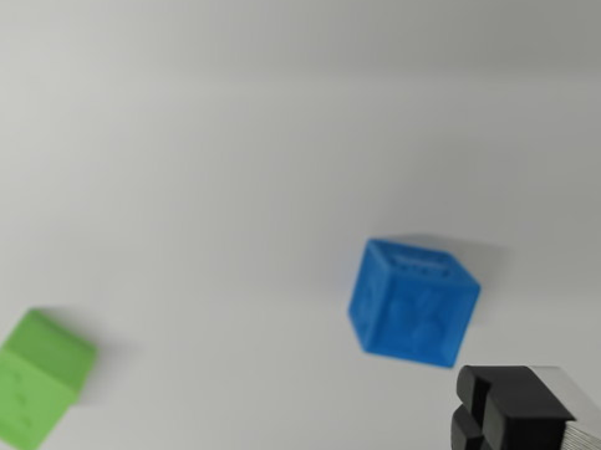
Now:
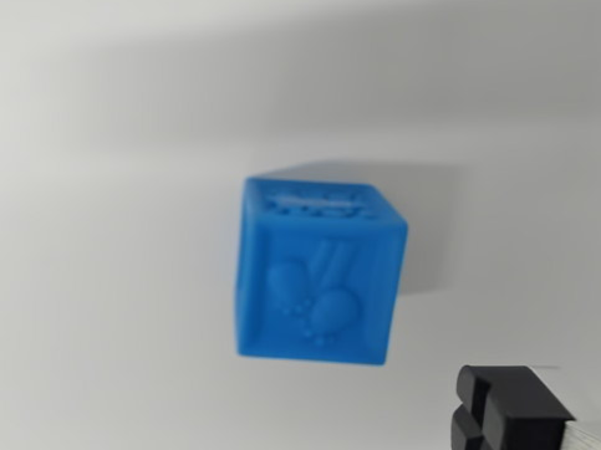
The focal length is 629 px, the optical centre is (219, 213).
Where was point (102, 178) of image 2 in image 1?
[276, 227]
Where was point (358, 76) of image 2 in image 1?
[452, 185]
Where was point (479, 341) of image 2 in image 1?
[503, 362]
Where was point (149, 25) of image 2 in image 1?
[325, 138]
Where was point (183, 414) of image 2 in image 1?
[298, 388]
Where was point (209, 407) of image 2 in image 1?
[316, 385]
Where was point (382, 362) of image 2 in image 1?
[452, 367]
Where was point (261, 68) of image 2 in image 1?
[391, 173]
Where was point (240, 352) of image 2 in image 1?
[366, 350]
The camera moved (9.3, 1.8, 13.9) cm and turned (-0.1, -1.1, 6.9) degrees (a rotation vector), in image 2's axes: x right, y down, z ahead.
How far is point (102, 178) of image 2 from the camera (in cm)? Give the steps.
Same point in image 1: (276, 227)
Lens distortion: small
Corrected for the turn = (276, 227) rotated by (0.1, 1.1, -6.9) degrees = (289, 218)
Disparity in x = 289 − 102 = 187 px
Pixels from centre = 289 − 219 = 70 px
Depth = (focal length × move right − pixels from centre × move ahead) / disparity = (629 × 9.3 − 70 × 13.9) / 187 = (5849.7 − 973) / 187 = 4876.7 / 187 = 26.1 cm
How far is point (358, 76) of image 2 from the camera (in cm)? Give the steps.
Same point in image 1: (452, 185)
Lens distortion: small
Corrected for the turn = (452, 185) rotated by (0.1, 1.1, -6.9) degrees = (461, 155)
Disparity in x = 461 − 358 = 103 px
Pixels from centre = 461 − 219 = 242 px
Depth = (focal length × move right − pixels from centre × move ahead) / disparity = (629 × 9.3 − 242 × 13.9) / 103 = (5849.7 − 3363.8) / 103 = 2485.9 / 103 = 24.1 cm
